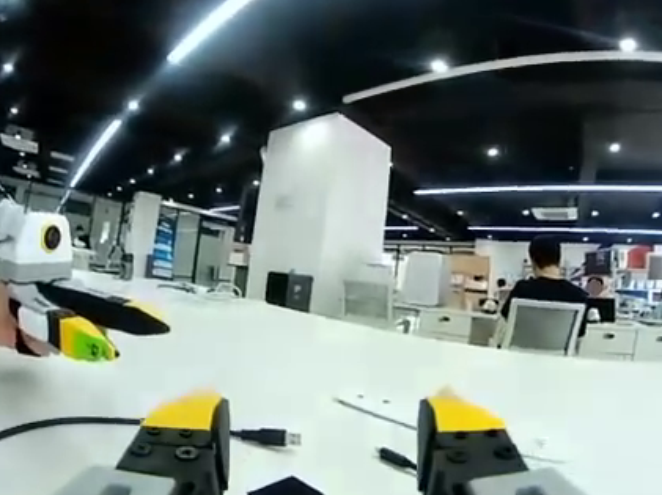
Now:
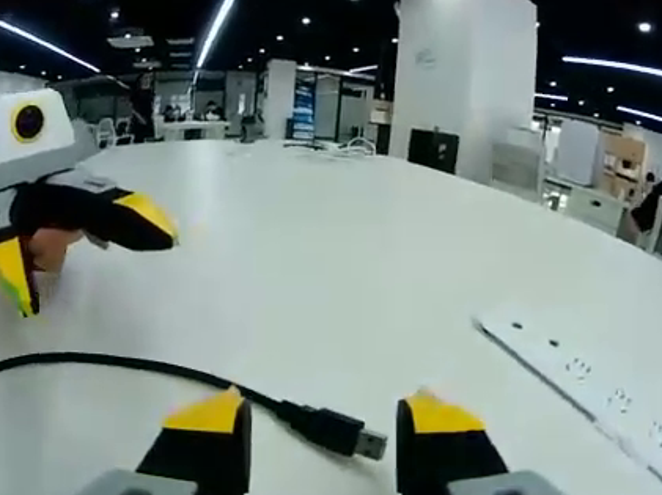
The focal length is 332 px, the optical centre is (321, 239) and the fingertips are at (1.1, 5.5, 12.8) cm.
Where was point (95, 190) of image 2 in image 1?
[100, 296]
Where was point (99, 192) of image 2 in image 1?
[105, 297]
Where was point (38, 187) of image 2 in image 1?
[51, 287]
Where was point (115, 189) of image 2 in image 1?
[115, 296]
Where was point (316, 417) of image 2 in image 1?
[254, 431]
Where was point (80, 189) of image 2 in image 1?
[87, 293]
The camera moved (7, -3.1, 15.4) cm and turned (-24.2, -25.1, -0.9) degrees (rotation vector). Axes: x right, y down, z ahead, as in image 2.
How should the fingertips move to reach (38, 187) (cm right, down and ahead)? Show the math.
Match in image 1: (51, 287)
Lens distortion: too large to triangulate
Depth by eye ~ 15.7 cm
Right of the camera ~ -18.6 cm
Down from the camera ~ -3.4 cm
From the fingertips = (right, down, depth) - fingertips = (-18.6, -3.4, 15.7) - (1.1, 5.5, 12.8) = (-19.7, -8.9, 2.9) cm
Between the fingers? no
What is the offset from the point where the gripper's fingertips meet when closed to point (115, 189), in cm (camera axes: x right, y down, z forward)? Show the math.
Match in image 1: (115, 296)
Lens distortion: large, but it has little effect on this depth
Without the rotation = (115, 296) rotated by (24.2, 25.1, 0.9) degrees = (282, 151)
Disparity in x = 282 - 115 = 167 px
Pixels from centre = 282 - 321 = -39 px
Depth = (focal length * move right - pixels from centre * move ahead) / disparity = (332 * 7 - (-39) * 15.4) / 167 = (2324 - (-600.6)) / 167 = 2924.6 / 167 = 17.5 cm
Right of the camera ~ -12.7 cm
Down from the camera ~ -3.1 cm
From the fingertips = (right, down, depth) - fingertips = (-12.7, -3.1, 17.5) - (1.1, 5.5, 12.8) = (-13.8, -8.6, 4.7) cm
Between the fingers? no
